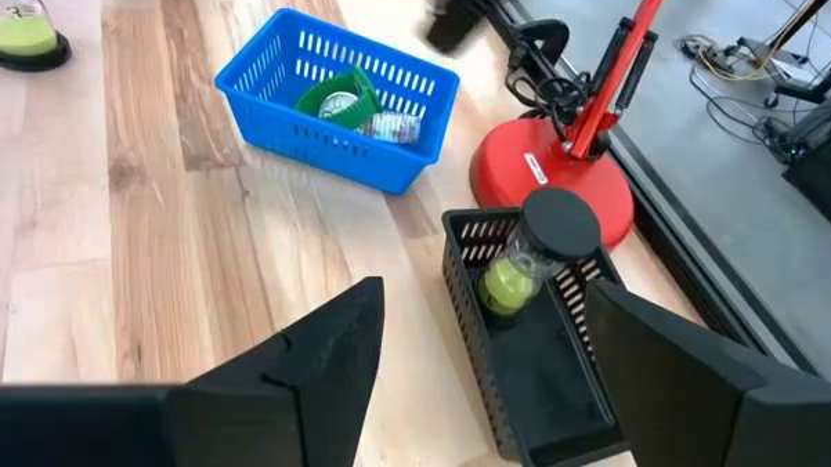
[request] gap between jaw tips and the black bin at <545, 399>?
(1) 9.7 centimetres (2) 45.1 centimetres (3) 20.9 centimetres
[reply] 3
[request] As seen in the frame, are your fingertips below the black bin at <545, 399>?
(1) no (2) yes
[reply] 1
